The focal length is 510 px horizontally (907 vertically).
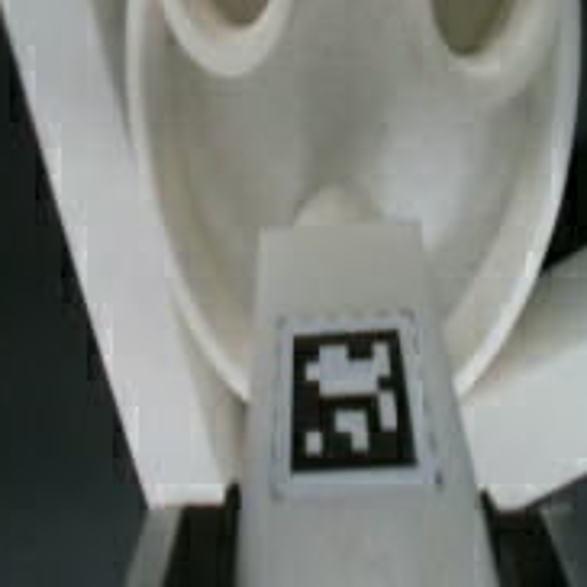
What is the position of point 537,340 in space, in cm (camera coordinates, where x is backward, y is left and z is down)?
(-12.6, -6.2, 0.7)

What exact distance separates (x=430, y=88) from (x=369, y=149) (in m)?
0.018

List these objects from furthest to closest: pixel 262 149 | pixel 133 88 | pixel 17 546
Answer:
1. pixel 17 546
2. pixel 262 149
3. pixel 133 88

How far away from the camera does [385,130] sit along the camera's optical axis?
0.441ft

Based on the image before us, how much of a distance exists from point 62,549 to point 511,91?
0.163 metres

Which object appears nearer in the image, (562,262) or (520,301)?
(520,301)

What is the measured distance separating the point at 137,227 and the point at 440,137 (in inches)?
3.08

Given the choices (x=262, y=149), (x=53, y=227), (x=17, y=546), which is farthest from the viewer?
(x=17, y=546)

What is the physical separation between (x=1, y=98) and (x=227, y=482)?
91 mm

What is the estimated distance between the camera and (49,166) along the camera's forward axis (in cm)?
12.4

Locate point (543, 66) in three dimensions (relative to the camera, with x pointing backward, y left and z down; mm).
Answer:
(-116, -59, -30)

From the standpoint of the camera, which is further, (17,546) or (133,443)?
(17,546)

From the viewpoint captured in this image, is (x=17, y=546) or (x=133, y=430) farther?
(x=17, y=546)

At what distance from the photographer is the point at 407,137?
0.439ft

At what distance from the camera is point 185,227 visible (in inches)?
5.19

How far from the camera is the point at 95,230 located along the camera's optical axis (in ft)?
0.412

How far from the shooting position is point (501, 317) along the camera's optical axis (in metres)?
0.119

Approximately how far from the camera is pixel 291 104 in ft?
0.446

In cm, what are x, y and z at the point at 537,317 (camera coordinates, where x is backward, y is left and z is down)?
(-13.1, -6.4, 0.4)

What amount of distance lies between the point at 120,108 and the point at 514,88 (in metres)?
0.092

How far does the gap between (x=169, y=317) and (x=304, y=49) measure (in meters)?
0.052

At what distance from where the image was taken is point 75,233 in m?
0.126

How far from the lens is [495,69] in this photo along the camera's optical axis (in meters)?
0.117
